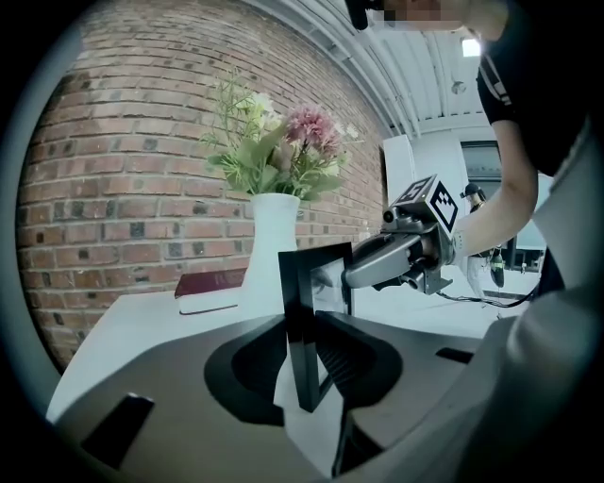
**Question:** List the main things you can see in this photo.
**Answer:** Flowers, vase, book, picture frame, table, brick wall, gripper, person

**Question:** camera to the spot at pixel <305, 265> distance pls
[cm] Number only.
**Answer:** 9.9

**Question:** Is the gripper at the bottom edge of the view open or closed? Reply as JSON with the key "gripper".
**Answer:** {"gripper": "closed"}

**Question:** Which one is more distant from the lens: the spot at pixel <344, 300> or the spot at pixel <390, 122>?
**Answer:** spot at pixel <390, 122>

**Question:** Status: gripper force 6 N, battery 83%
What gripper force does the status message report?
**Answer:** 6 N

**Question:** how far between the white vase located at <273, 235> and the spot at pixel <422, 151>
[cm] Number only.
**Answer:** 294.8

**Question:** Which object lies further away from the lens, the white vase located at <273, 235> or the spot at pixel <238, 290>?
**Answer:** spot at pixel <238, 290>

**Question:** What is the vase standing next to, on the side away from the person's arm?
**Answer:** The vase is standing next to a dark red book.

